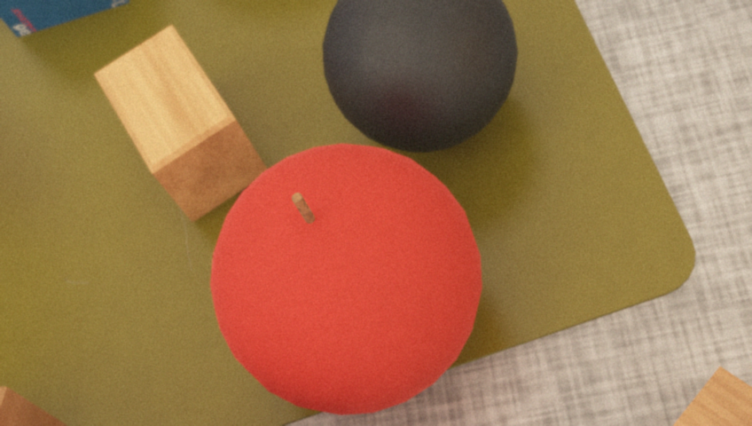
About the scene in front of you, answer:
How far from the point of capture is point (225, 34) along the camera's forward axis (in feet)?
1.211

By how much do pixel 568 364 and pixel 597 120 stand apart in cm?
7.7

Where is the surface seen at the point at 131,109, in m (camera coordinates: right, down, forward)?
(-0.074, -0.031, 0.318)

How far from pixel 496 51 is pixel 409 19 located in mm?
26

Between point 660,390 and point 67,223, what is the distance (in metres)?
0.194

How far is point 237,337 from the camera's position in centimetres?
25.4

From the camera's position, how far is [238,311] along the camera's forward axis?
250 mm

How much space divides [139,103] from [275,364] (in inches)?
4.31

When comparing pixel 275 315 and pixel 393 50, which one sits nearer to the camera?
pixel 275 315

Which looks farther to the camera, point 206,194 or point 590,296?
point 206,194

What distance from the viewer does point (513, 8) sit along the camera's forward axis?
34.3cm

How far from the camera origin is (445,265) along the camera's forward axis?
24.8 cm

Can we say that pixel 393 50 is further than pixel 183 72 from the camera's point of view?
No

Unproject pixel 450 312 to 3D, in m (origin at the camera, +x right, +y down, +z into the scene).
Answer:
(0.018, 0.024, 0.250)

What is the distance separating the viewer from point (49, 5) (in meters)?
0.383

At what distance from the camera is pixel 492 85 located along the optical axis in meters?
0.289

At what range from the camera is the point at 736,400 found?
0.245 meters
